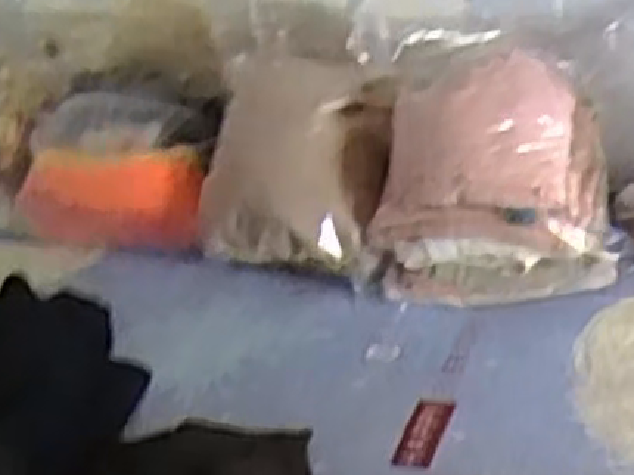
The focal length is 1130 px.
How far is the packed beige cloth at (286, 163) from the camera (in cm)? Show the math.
Endpoints: (293, 56), (293, 264)
Actual size ≈ 18.1 cm
Apparent size = 264 − 56 = 208 px
Distance from the camera = focal length × actual size ÷ apparent size = 1130 × 18.1 ÷ 208 = 98.3 cm
